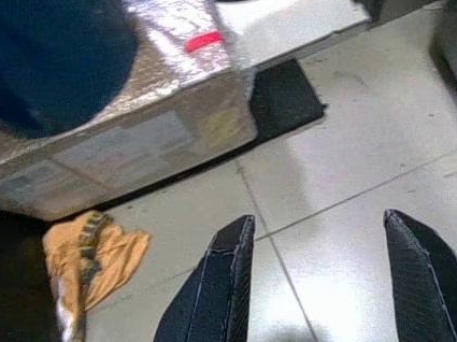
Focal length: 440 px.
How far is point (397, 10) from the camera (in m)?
0.82
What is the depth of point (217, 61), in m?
0.53
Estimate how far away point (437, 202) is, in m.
0.72
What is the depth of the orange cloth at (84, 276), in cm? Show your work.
Actual size ≈ 12.5 cm
Endpoints: (44, 248), (108, 293)
Apparent size = √((108 - 44)² + (293 - 248)²) = 78 px
Depth = focal length × actual size / apparent size = 440 × 12.5 / 78 = 70.5 cm
